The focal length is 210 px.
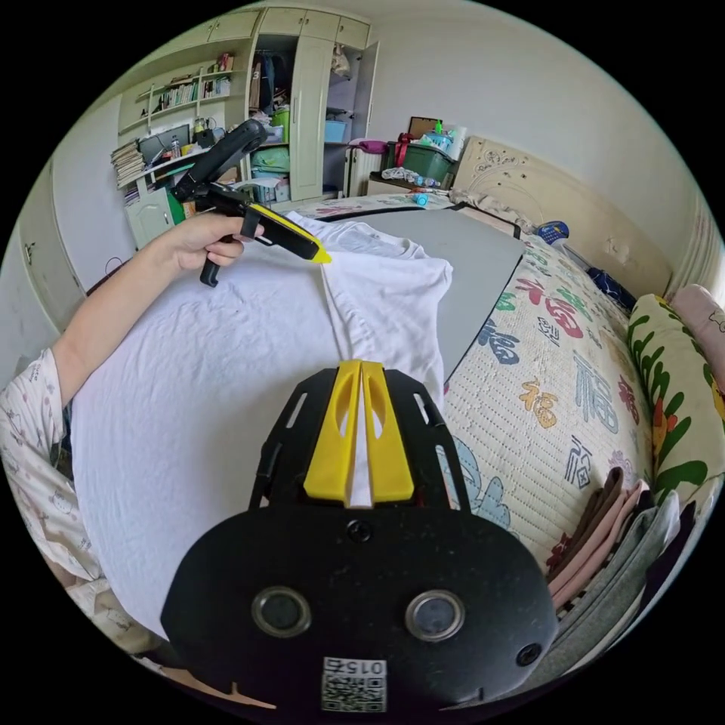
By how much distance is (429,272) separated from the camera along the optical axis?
0.448 m

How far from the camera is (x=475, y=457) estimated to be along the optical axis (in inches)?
9.55

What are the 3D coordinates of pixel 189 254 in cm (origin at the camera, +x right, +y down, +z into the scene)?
(-30.3, -20.2, 27.1)

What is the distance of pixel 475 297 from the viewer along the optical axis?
0.455 meters

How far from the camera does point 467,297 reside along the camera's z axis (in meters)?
0.452

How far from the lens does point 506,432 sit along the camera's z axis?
264mm

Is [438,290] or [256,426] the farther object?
[438,290]

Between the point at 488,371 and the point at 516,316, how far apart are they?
0.257 m

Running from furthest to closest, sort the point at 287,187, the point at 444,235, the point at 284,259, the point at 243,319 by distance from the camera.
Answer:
the point at 287,187
the point at 444,235
the point at 284,259
the point at 243,319

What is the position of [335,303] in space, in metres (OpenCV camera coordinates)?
(-0.044, -0.117, 0.370)

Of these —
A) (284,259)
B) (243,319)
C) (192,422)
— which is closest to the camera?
(192,422)

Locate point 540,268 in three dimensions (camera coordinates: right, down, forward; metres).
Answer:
(0.915, -0.505, 0.770)

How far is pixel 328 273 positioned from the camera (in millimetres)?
405

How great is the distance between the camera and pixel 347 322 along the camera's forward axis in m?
0.342

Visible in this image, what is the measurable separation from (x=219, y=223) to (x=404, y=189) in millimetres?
2322

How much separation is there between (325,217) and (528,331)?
834 millimetres

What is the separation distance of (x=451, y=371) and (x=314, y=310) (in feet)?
0.824

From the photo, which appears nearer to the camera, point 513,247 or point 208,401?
point 208,401

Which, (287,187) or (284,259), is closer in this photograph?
(284,259)

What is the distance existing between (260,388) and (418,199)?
1655 millimetres

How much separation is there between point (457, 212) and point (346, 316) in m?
1.505

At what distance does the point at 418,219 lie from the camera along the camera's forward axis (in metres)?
0.862

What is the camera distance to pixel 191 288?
387 millimetres
